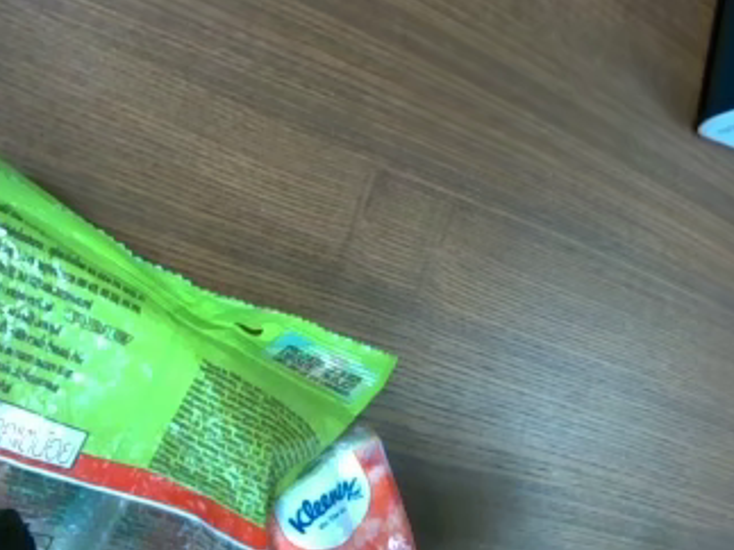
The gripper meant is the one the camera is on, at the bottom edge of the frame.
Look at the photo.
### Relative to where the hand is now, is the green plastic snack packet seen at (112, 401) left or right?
left

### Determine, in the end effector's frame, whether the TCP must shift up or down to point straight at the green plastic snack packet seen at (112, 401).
down

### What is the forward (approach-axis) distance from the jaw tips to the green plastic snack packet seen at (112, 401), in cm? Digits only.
10.2

